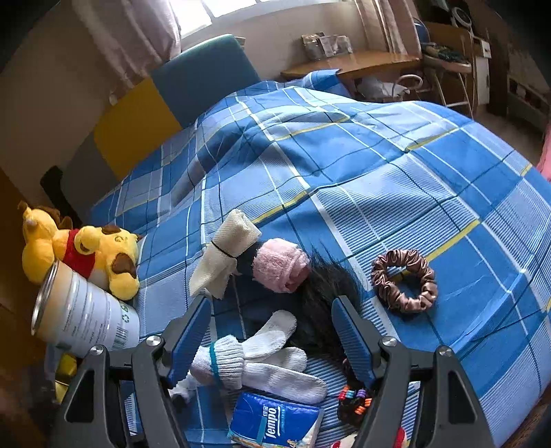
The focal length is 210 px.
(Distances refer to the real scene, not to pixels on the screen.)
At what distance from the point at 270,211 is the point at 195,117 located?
0.67 meters

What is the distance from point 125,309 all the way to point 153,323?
58 millimetres

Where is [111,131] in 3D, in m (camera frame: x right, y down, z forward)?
(-0.697, -0.476, 0.637)

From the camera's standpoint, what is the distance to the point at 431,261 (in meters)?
0.17

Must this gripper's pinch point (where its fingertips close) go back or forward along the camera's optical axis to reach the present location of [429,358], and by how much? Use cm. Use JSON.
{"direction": "back", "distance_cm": 7.0}

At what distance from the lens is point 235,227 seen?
0.21 meters

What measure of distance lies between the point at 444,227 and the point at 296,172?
0.23 m

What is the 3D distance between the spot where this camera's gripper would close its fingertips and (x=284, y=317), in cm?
7.3

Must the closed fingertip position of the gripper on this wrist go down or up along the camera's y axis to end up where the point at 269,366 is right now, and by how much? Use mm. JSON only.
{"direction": "down", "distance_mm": 73}

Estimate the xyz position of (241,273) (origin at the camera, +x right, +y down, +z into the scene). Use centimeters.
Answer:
(-3.3, 3.7, 23.8)

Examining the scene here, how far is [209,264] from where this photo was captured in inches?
8.81

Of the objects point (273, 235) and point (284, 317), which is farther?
point (273, 235)

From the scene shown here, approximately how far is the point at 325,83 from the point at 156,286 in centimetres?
77.4

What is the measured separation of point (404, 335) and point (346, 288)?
0.239 feet

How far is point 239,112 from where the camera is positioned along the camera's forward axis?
0.47m

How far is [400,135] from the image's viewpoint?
0.28 meters

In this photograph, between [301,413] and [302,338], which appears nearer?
[301,413]

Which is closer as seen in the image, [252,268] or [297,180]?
[252,268]

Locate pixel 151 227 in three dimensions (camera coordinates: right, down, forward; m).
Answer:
(-0.311, -0.033, 0.487)

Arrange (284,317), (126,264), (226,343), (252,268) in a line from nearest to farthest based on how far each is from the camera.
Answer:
(226,343), (284,317), (252,268), (126,264)

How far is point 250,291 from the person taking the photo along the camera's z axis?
240 mm

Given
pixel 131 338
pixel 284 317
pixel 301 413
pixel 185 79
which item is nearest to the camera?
pixel 301 413

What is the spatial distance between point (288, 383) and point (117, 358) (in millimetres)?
142

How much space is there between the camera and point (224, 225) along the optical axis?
226mm

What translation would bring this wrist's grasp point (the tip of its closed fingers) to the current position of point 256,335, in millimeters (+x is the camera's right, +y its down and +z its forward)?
(-15, 55, 60)

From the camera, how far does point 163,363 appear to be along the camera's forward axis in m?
0.06

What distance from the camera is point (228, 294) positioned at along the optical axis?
0.25 m
